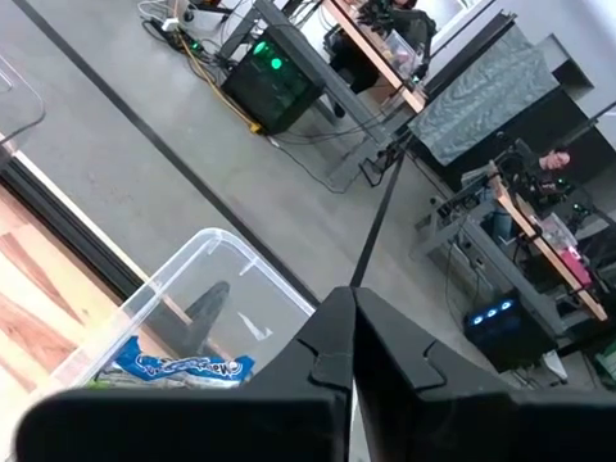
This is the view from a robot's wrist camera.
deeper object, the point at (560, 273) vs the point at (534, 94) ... the point at (534, 94)
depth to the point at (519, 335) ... 10.2 feet
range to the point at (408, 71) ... 9.0 feet
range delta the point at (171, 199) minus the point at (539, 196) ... -4.1 feet
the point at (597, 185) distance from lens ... 11.0 feet
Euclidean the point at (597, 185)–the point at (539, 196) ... 2.1 feet
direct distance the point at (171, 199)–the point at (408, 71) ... 5.9 feet
